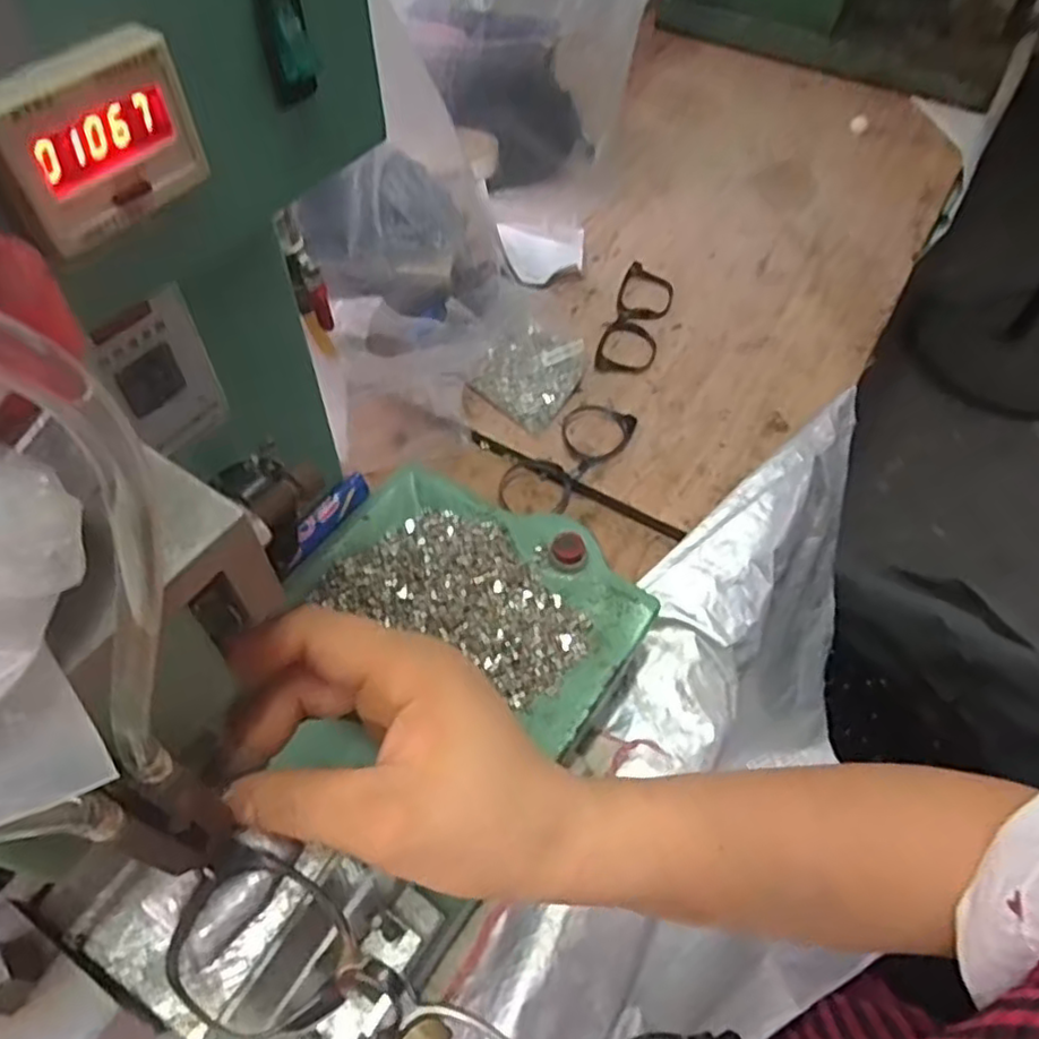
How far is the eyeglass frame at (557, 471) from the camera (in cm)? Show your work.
Edges: (506, 450), (624, 449)
Actual span ≈ 10.0 cm
Span in the image = √((624 − 506)² + (450 − 449)²) = 118 px
Focal length ≈ 750 px
Depth = focal length × actual span / span in the image = 750 × 10.0 / 118 = 63.6 cm
